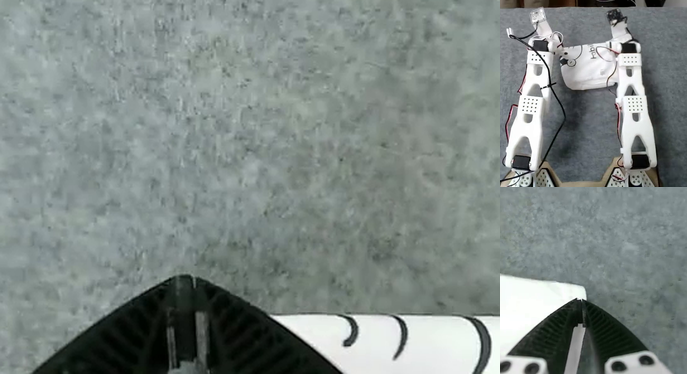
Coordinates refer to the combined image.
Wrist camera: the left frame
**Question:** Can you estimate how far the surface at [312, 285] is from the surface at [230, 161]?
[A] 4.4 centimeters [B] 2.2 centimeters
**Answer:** A

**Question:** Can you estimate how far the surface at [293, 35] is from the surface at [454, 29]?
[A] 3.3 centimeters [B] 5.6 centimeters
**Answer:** B

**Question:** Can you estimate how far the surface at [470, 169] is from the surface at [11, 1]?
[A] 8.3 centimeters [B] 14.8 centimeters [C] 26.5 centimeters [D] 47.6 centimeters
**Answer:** B

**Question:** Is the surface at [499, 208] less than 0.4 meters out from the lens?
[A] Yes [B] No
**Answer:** A

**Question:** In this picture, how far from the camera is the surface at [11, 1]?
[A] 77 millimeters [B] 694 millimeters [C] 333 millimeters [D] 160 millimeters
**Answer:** D

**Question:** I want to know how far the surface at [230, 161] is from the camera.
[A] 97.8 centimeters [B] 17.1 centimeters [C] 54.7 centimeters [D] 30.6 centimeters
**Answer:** B

